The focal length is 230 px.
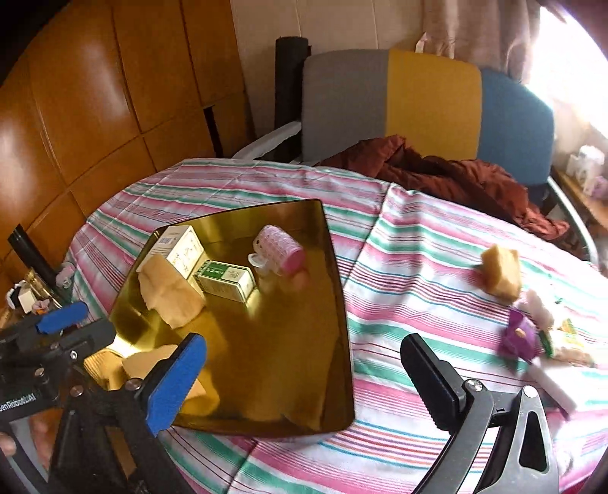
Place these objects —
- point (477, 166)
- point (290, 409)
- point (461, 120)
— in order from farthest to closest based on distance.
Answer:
point (461, 120) → point (477, 166) → point (290, 409)

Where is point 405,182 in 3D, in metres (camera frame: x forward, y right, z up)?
(0.458, 0.227, 0.184)

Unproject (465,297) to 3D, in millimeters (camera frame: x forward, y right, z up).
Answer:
(231, 197, -38)

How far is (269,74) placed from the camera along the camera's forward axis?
39.26 inches

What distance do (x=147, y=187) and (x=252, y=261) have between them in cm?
61.2

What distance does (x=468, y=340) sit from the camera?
19.8cm

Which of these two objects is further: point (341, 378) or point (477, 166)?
point (477, 166)

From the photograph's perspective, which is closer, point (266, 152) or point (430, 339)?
point (430, 339)

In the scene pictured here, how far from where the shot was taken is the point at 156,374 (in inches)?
2.76

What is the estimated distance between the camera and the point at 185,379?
8.4 centimetres

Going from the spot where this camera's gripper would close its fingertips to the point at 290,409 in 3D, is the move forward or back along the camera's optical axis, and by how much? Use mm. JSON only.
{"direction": "forward", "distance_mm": 53}

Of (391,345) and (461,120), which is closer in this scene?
(391,345)

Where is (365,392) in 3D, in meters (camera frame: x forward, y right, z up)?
(0.183, 0.056, -0.114)

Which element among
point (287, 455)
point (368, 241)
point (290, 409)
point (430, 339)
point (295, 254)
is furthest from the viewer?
point (368, 241)

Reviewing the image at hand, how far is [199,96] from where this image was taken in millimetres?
855

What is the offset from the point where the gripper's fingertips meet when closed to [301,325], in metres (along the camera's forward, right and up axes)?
(0.110, -0.003, -0.026)

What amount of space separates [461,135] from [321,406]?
0.937 metres

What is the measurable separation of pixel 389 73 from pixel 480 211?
0.652 metres

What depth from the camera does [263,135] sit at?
132.5 cm

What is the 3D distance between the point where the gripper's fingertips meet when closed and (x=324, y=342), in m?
0.104

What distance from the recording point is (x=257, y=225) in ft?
1.096

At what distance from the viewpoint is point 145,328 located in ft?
0.834

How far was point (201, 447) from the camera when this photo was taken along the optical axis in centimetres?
15.3

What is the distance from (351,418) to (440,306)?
169 mm

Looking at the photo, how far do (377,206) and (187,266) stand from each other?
1.023 ft

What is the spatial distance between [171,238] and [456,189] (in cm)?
56.1

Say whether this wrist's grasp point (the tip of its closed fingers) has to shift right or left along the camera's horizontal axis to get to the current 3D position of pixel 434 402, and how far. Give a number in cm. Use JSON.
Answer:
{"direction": "right", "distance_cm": 5.1}
